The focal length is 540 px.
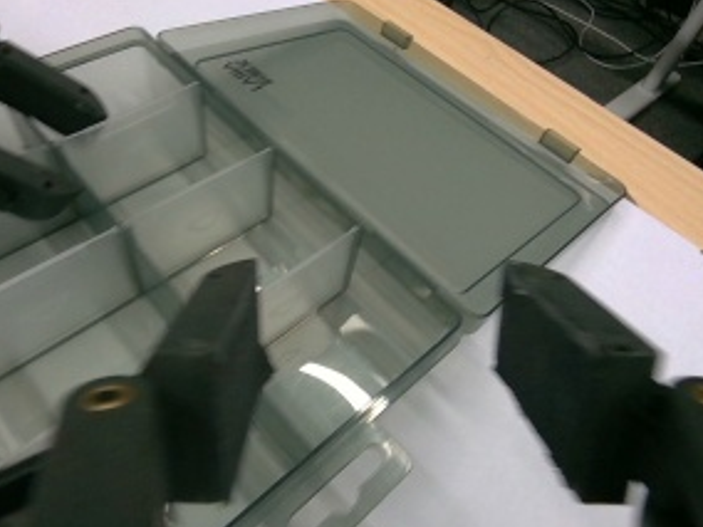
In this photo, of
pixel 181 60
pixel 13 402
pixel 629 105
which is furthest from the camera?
pixel 629 105

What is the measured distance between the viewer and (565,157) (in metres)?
0.276

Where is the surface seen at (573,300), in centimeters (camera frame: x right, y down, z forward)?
(3.4, 0.6, 8.5)

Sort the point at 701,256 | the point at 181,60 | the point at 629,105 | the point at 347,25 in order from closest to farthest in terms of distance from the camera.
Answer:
the point at 181,60 < the point at 701,256 < the point at 347,25 < the point at 629,105

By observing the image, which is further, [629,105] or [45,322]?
[629,105]

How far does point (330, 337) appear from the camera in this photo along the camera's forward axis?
0.207 metres

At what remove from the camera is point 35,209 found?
17.7 cm

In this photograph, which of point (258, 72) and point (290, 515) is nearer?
point (290, 515)

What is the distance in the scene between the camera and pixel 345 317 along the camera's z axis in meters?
0.213

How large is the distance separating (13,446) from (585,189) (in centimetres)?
26.2

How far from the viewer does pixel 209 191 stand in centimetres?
19.4

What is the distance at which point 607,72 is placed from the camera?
1512 millimetres

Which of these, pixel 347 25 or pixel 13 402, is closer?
pixel 13 402

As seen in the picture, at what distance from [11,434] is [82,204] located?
0.290 ft

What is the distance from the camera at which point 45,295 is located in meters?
0.170

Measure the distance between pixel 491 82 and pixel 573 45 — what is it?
1.423m

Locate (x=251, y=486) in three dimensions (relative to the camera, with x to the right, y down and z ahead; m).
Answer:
(-0.032, 0.072, 0.172)

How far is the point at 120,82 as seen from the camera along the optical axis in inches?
9.69

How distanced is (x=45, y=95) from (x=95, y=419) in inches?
6.77

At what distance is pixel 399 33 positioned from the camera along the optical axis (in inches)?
12.46

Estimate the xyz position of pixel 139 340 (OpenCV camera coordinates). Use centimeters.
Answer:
(-7.8, 2.8, 19.5)

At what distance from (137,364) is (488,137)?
0.201 metres
